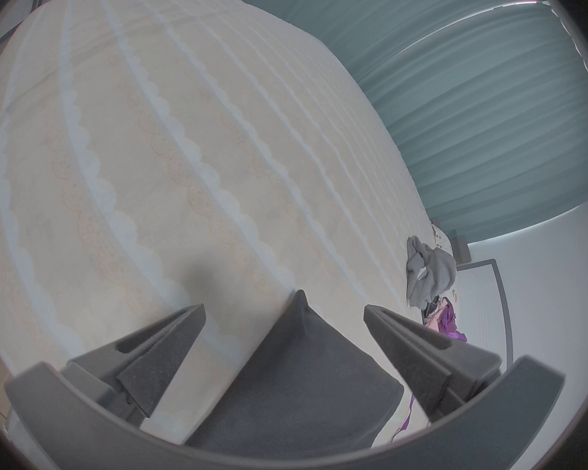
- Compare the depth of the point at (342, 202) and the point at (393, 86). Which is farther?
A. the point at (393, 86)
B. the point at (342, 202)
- A. the point at (393, 86)
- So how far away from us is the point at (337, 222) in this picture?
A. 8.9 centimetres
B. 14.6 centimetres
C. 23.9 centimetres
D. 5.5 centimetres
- C. 23.9 centimetres
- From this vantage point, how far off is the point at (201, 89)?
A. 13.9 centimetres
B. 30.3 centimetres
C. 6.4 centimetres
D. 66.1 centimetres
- A. 13.9 centimetres
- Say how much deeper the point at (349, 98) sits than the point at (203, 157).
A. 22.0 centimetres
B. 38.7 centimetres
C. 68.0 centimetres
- B. 38.7 centimetres
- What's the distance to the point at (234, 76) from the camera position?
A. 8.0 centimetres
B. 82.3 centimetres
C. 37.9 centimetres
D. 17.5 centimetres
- D. 17.5 centimetres
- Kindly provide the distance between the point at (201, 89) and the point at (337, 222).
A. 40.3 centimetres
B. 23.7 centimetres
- B. 23.7 centimetres
